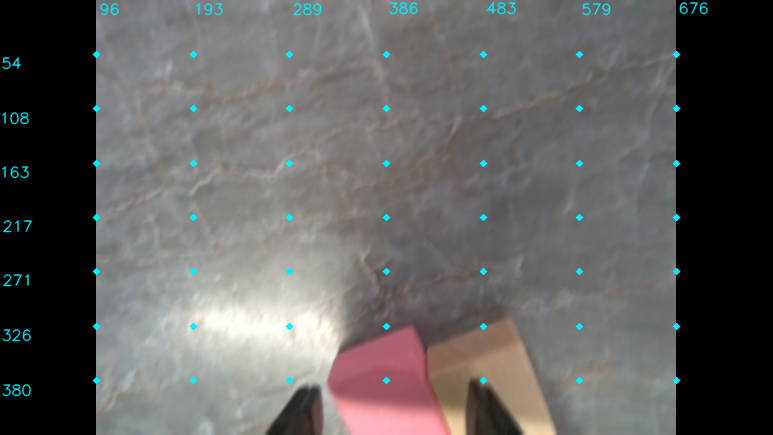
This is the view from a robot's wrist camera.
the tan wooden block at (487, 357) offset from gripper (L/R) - Right: 0.028 metres
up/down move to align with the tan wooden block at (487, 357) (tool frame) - Up: 0.009 metres
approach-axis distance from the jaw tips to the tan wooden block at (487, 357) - 0.009 metres
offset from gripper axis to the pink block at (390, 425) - Right: 0.000 metres, down: 0.006 metres
